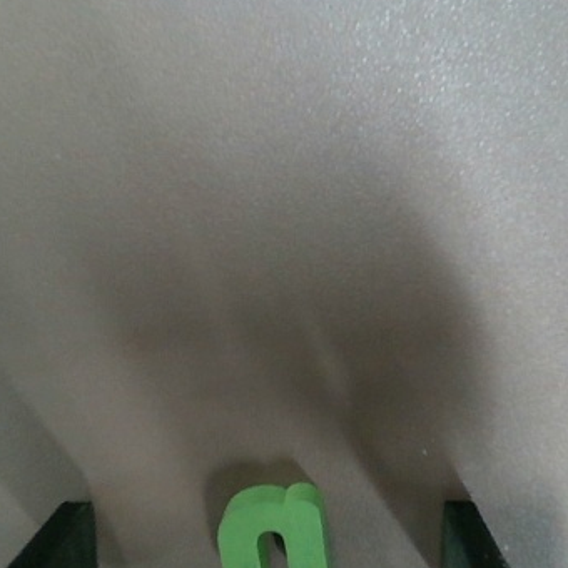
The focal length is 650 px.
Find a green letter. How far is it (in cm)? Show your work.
Position in the image: (289, 512)
Endpoints: (220, 547), (326, 538)
Size in pixels = sqrt((326 - 220)^2 + (547 - 538)^2) = 106 px
True size ≈ 2.4 cm
Distance from the camera = focal length * true size / size in pixels = 650 * 2.4 / 106 = 14.7 cm
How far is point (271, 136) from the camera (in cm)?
13.1
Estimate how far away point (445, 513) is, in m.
0.143
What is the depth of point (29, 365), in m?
0.142
